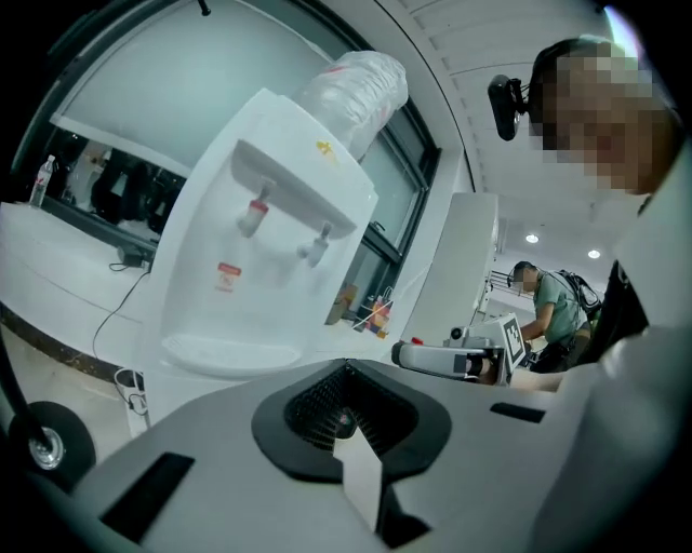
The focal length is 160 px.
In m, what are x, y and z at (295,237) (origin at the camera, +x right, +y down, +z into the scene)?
(-0.086, -0.071, 0.273)

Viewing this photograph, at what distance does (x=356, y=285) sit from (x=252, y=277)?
1.262m

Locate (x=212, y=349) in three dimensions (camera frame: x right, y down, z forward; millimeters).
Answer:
(-199, 108, 193)

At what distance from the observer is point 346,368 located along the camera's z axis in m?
0.103

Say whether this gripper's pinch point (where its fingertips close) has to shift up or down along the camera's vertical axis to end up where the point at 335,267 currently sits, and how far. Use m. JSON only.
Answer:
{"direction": "up", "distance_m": 0.074}

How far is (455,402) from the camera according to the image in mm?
45

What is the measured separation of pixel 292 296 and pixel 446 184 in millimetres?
1841

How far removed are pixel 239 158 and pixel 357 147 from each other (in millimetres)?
277

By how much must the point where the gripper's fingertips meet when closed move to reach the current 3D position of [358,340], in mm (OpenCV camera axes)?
(71, 333, 842)

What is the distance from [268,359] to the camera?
0.247m

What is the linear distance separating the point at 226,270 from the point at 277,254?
8.4 centimetres

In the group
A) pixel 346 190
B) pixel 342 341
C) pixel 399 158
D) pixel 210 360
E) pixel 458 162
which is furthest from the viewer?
pixel 458 162

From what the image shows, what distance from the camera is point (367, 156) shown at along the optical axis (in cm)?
102.9

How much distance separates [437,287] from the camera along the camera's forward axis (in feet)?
3.827

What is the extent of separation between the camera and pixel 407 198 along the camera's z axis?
1.440 meters

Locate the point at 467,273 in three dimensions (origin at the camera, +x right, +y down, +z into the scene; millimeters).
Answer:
(898, -27, 1038)

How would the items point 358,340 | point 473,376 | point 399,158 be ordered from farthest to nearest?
point 399,158 > point 358,340 > point 473,376

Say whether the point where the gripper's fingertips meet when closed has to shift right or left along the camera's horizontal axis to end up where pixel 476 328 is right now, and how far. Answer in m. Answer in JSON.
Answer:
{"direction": "right", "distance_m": 0.173}

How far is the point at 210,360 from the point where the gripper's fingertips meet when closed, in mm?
212

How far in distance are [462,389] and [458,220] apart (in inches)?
61.41

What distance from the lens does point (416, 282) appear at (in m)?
1.291

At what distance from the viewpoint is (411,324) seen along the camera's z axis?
1210 millimetres

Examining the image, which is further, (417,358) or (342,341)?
(342,341)

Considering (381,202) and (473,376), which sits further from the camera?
(381,202)

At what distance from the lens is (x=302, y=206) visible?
0.848ft

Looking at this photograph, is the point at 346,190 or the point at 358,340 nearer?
the point at 346,190

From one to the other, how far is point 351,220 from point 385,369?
0.268 m
